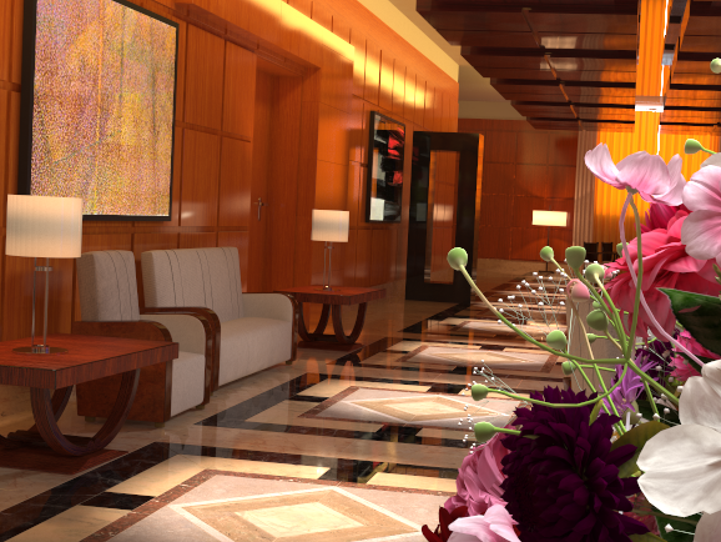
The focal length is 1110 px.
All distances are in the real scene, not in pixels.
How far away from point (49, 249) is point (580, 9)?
684cm

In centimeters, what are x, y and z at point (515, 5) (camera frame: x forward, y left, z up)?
(1066, -151, 258)

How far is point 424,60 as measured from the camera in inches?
700

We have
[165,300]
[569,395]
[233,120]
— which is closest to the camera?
[569,395]

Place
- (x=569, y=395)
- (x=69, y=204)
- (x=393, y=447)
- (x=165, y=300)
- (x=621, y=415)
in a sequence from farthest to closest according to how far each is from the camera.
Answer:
(x=165, y=300) > (x=393, y=447) > (x=69, y=204) > (x=621, y=415) > (x=569, y=395)

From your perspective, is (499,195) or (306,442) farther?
(499,195)

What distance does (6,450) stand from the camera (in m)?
5.45

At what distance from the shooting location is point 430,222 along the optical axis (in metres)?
16.5

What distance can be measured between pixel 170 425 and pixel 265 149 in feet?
18.3

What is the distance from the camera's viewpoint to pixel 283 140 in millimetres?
11635

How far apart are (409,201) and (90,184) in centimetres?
953

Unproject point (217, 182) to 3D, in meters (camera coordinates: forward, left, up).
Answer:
(9.32, 1.18, 0.73)

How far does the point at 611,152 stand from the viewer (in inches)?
1051

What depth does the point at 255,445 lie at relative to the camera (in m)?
5.97

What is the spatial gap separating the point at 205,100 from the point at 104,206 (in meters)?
1.96

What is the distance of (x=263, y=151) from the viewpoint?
11.5m

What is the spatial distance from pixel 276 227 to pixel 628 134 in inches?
665

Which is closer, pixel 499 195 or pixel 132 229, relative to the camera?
pixel 132 229

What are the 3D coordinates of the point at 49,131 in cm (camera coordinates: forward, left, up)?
(657, 180, 81)

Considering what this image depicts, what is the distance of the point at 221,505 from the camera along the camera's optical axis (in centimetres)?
476

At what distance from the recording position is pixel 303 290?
33.1 ft

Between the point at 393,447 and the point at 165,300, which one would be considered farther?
the point at 165,300

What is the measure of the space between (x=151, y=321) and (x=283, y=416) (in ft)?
3.48
